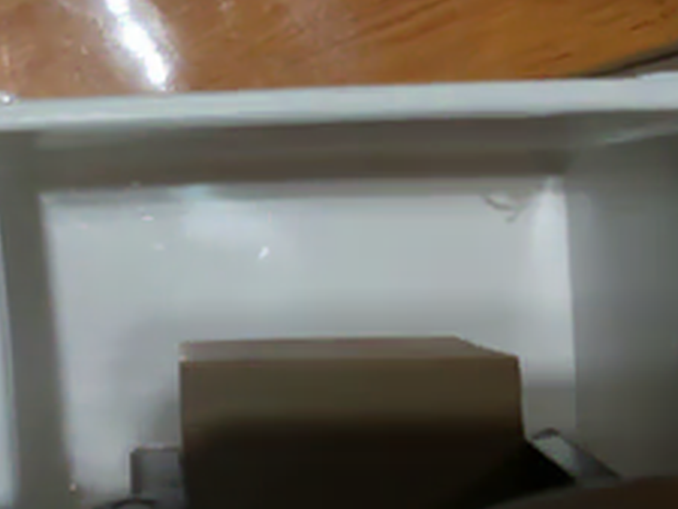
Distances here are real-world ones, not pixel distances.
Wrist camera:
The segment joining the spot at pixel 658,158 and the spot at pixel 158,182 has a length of 3.9 inches.
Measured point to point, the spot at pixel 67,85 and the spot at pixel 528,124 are 7.5 inches apart.
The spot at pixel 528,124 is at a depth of 9.2 inches.
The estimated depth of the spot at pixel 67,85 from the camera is 15.2 inches.
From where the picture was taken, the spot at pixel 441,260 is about 11.7 inches away.
